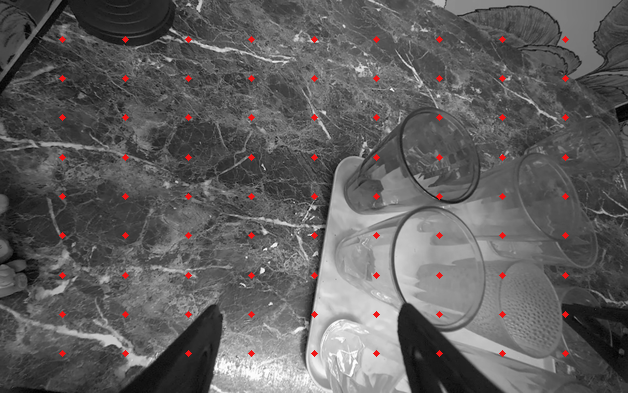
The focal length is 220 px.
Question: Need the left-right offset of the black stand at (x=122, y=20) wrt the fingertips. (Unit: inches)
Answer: It's 8.9 inches left.

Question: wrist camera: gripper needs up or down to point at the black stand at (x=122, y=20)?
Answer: The answer is up.

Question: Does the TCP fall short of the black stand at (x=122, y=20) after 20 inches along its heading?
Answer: No

